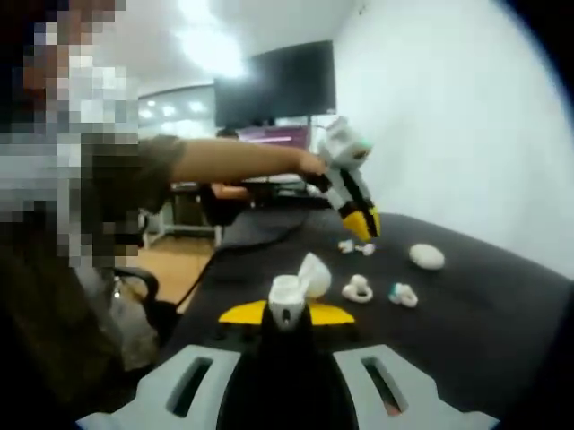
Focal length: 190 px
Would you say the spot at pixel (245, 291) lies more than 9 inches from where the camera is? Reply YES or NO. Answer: NO
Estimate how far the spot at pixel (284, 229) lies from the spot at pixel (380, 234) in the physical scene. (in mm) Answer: 217
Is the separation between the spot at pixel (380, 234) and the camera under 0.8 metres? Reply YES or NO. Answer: YES
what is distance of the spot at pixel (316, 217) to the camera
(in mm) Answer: 561
